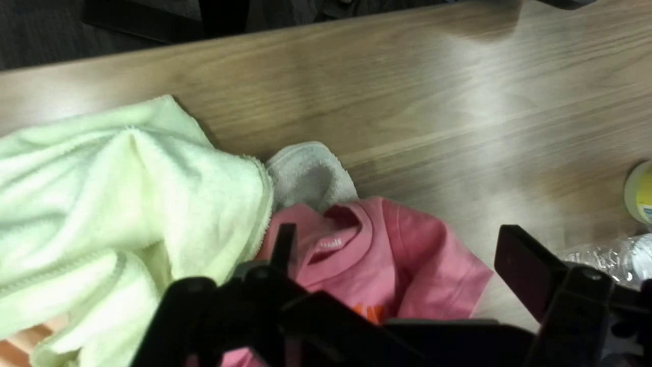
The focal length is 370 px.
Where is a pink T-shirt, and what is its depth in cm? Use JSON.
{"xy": [379, 277], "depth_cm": 22.5}
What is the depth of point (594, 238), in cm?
38.4
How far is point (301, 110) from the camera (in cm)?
29.9
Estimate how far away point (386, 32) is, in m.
0.313
